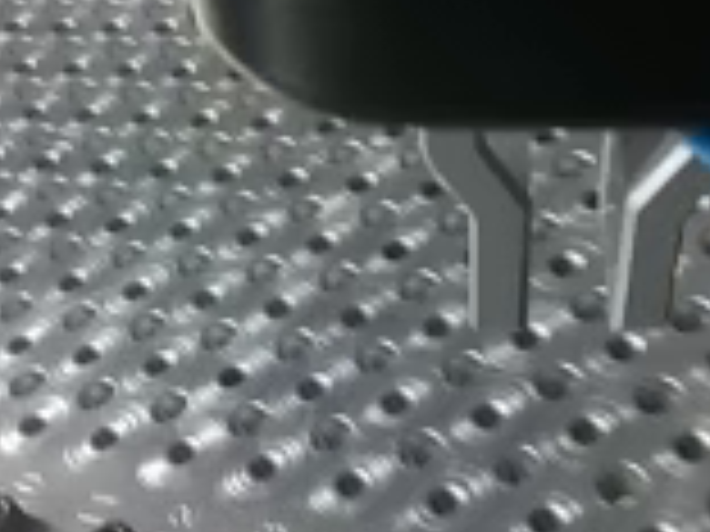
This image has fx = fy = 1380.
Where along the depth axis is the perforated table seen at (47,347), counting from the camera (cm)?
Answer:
Looks like 31 cm.
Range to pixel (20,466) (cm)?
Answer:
Roughly 29 cm.
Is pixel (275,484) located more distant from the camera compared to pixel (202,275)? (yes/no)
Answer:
no
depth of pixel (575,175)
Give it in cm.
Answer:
That's 30 cm.
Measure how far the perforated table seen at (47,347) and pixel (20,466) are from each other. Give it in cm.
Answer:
Around 3 cm.
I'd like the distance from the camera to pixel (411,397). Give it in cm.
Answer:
Somewhere near 27 cm.
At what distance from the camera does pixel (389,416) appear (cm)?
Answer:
That's 26 cm.
